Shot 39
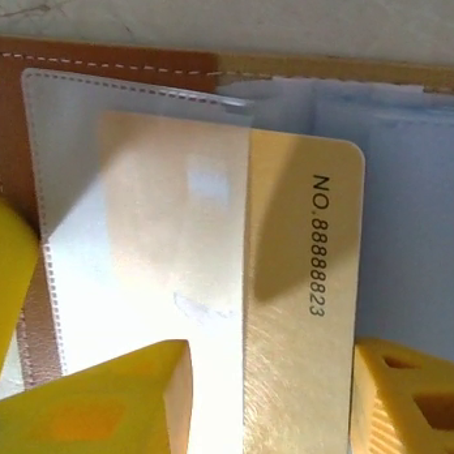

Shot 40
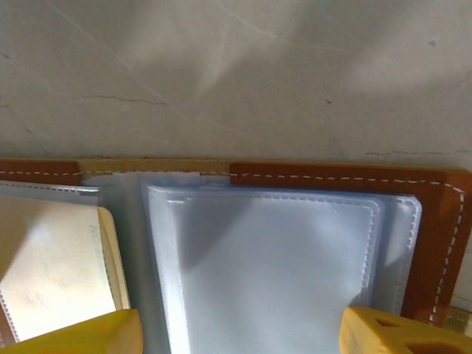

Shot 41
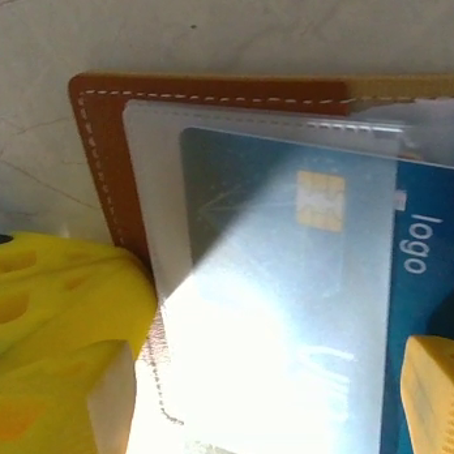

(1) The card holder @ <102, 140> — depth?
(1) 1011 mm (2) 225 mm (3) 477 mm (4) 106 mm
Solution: (4) 106 mm
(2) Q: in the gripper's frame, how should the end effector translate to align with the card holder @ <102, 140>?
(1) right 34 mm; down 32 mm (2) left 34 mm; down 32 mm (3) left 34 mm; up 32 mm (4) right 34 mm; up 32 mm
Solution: (3) left 34 mm; up 32 mm
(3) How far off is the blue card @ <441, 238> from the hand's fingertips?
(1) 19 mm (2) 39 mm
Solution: (2) 39 mm
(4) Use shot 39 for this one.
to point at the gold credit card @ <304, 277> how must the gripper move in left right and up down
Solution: Right 7 mm; up 13 mm
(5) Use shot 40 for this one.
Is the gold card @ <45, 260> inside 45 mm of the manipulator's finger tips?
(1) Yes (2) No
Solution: (2) No
